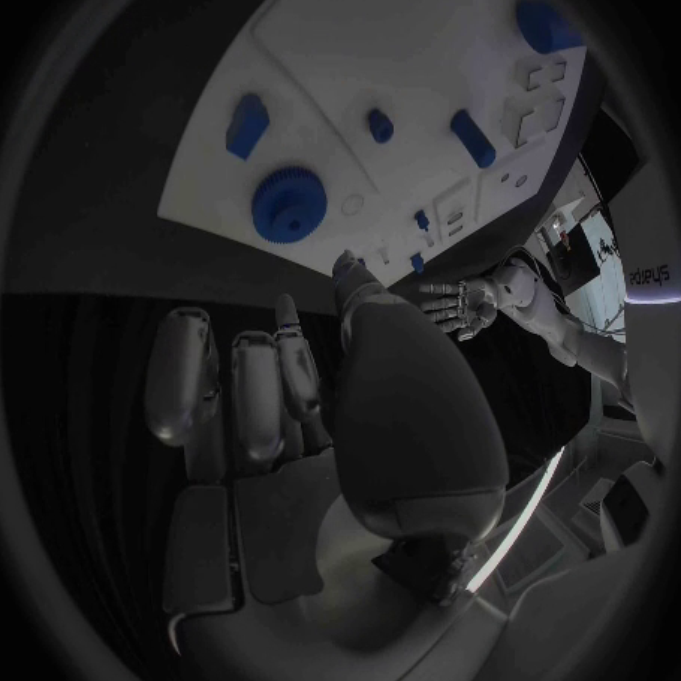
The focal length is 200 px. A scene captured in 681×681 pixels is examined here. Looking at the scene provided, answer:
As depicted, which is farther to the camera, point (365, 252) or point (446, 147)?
point (365, 252)

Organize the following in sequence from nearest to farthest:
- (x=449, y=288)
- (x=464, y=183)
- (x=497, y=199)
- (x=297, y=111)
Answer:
(x=297, y=111), (x=464, y=183), (x=497, y=199), (x=449, y=288)

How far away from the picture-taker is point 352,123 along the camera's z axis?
0.093 meters

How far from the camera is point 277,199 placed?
125mm

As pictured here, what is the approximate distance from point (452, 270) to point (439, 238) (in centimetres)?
22.2

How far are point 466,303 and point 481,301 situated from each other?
0.038 meters

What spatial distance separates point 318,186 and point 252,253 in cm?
9.3

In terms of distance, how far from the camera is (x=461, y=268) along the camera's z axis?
48.4 centimetres

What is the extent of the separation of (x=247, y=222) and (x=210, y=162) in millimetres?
56

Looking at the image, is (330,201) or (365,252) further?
(365,252)

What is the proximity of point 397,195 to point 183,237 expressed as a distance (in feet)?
0.629

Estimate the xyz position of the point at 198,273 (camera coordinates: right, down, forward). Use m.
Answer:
(-0.144, -0.054, 0.169)

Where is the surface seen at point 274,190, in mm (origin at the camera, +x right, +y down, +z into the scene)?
(-45, -82, 118)

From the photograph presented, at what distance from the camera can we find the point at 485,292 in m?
0.379

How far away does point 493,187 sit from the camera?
0.631ft

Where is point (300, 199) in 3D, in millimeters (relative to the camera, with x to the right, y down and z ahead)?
(-28, -80, 127)

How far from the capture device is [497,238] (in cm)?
37.7

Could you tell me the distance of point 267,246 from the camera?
7.01 inches

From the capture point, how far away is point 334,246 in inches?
8.73

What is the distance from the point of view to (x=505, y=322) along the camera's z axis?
108.9 centimetres

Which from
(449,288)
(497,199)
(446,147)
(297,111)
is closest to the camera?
(297,111)

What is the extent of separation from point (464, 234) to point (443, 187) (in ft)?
0.509

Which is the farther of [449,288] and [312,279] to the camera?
[449,288]
